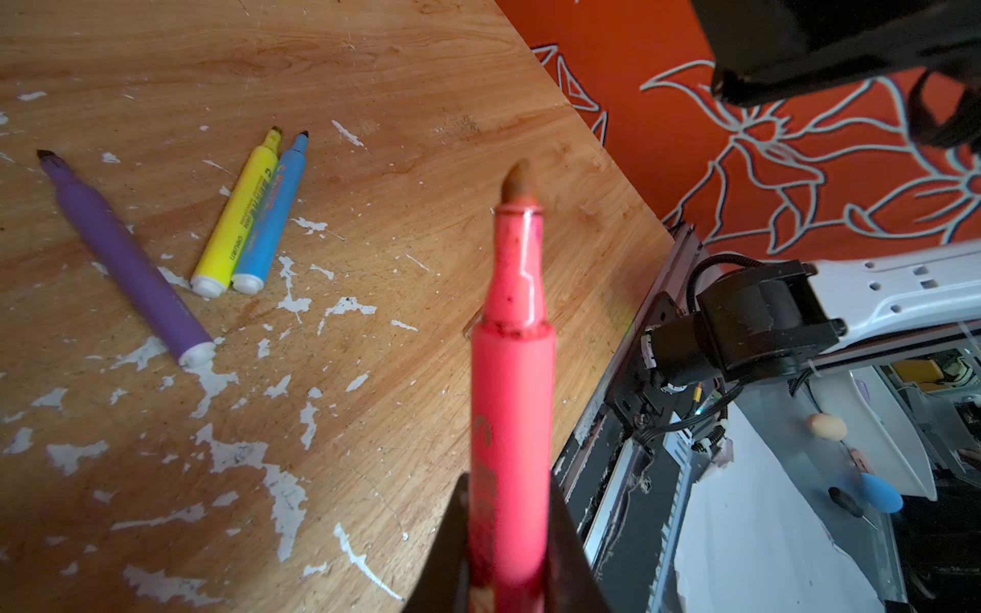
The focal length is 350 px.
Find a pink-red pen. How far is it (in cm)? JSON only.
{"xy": [512, 330], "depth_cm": 5.5}
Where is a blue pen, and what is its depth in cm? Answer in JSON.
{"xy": [253, 266], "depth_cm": 19.1}
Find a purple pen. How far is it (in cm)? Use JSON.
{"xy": [90, 213], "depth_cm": 16.4}
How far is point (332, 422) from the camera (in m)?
0.20
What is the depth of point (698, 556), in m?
0.30
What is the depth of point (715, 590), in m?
0.30
